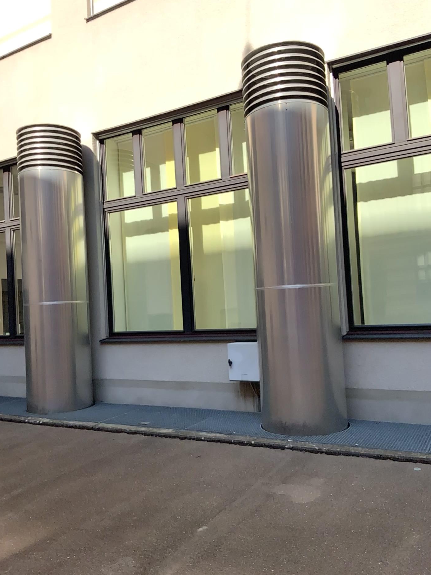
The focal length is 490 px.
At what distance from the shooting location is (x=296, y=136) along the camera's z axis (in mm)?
4444

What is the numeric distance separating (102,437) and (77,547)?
2036 mm

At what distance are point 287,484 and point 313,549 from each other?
838 mm

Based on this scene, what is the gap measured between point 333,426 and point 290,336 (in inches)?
38.3

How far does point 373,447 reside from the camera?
3868 mm

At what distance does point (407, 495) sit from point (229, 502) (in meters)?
1.10

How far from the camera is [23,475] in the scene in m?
3.88

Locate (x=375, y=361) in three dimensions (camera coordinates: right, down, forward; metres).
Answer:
(1.58, 0.73, 4.87)

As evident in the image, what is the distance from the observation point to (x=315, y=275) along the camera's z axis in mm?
4489

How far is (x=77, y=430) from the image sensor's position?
4.99 metres

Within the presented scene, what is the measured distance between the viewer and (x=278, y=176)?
440cm

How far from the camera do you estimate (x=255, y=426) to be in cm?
465

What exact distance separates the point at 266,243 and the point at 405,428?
204 cm

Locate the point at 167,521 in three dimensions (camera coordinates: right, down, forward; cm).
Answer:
(-29, 138, 294)

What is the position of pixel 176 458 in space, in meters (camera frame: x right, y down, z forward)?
(-0.32, 1.39, 4.03)

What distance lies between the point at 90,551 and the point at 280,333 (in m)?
2.34

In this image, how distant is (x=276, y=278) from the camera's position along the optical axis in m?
4.39

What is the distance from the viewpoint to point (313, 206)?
4.48 m
